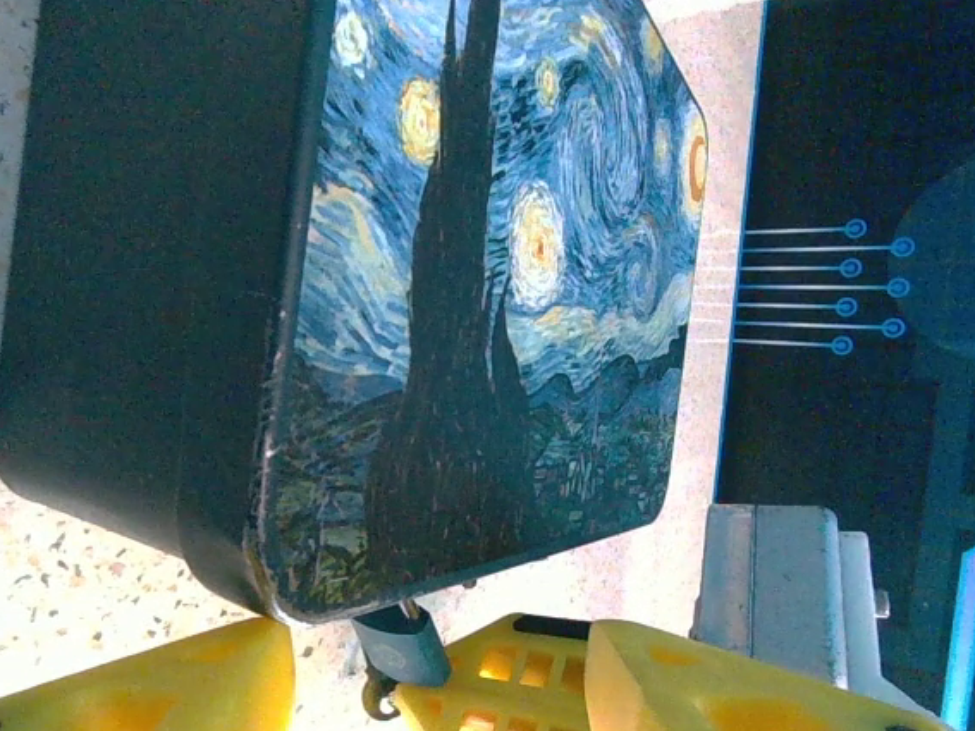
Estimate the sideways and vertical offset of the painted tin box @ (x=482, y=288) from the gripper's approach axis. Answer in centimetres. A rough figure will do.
right 1 centimetre, then up 4 centimetres
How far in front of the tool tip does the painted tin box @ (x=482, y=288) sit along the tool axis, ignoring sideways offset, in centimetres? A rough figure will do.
4 centimetres
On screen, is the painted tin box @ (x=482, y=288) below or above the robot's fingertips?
above
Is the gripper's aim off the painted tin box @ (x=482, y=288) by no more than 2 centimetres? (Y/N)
N
